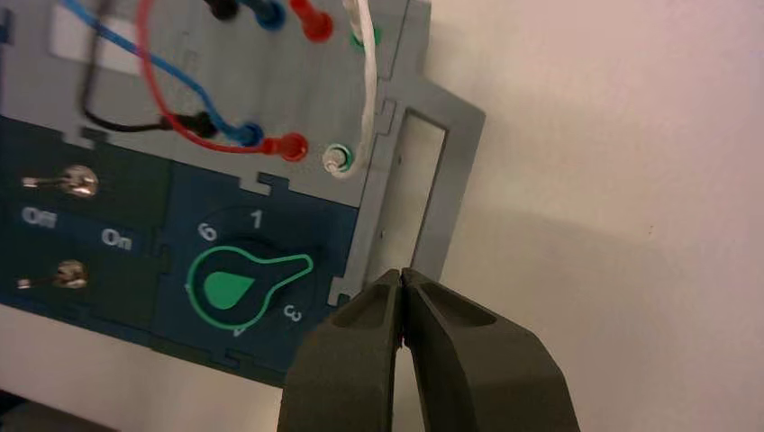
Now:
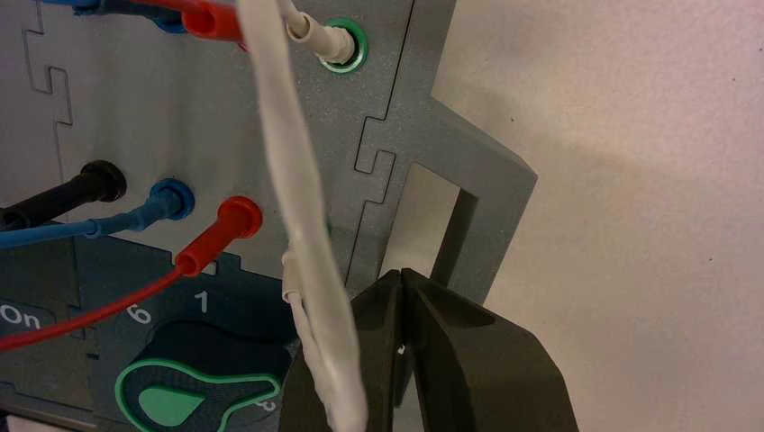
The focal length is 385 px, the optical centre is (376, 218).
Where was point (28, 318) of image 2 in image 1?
[122, 240]
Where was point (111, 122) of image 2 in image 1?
[217, 86]
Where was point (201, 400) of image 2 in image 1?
[252, 281]
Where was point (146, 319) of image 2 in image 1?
[212, 236]
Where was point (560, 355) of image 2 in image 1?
[542, 325]
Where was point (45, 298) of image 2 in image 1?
[140, 221]
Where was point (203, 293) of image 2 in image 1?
[257, 212]
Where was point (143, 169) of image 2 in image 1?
[232, 116]
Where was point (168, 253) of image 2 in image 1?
[237, 178]
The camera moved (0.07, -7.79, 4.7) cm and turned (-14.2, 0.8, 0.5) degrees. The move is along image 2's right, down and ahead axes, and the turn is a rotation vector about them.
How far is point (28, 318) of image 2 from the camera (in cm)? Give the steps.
Same point in image 1: (122, 240)
Lens distortion: small
Without the rotation = (122, 240) rotated by (14.2, -0.8, -0.5) degrees = (110, 146)
Disparity in y = 146 - 318 = -172 px
Pixels from centre = 146 - 218 = -72 px
Depth = (focal length · move down - pixels from centre · move ahead) / disparity = (385 · (-7.79) - (-72) · 4.7) / (-172) = (-2999.15 - (-338.4)) / (-172) = -2660.75 / (-172) = 15.5 cm
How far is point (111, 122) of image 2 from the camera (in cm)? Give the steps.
Same point in image 1: (217, 86)
Lens distortion: small
Without the rotation = (217, 86) rotated by (14.2, -0.8, -0.5) degrees = (188, -33)
Disparity in y = -33 - 122 = -155 px
Pixels from centre = -33 - 218 = -251 px
Depth = (focal length · move down - pixels from centre · move ahead) / disparity = (385 · (-7.79) - (-251) · 4.7) / (-155) = (-2999.15 - (-1179.7)) / (-155) = -1819.45 / (-155) = 11.7 cm
